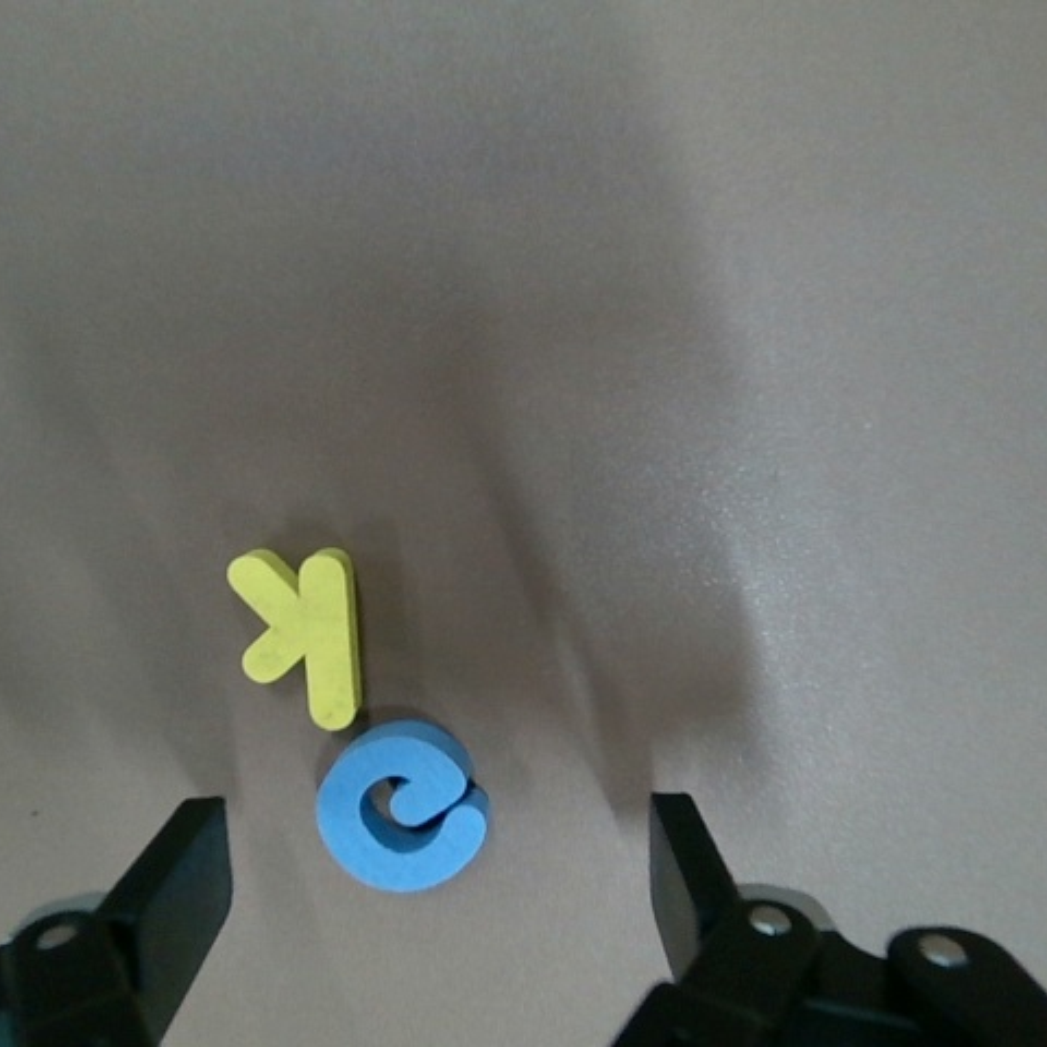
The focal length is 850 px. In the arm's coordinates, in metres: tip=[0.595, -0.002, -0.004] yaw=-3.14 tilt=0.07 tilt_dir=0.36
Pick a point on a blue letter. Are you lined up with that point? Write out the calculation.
Blue letter: pixel (404, 808)
Spot straight below the gripper: (437, 834)
Offset right in the image ≈ -0.006 m
Offset up in the image ≈ 0.007 m
Image right, in the arm's axes = (cos(yaw), sin(yaw)) = (cos(-3.14), sin(-3.14)) = (-1.000, -0.002)
Image up, in the arm's axes = (-sin(yaw), cos(yaw)) = (0.002, -1.000)
Move = offset right × image right + offset up × image up = -0.006 × (-1.000, -0.002) + 0.007 × (0.002, -1.000) = (0.006, -0.007) m
Target = tip + move = (0.595, -0.002) + (0.006, -0.007) = (0.601, -0.009) m
Distance to move = √(0.006² + (-0.007)²) = 0.009 m
Lined up (within 0.02 m)? 0.009 < 0.02, so yes
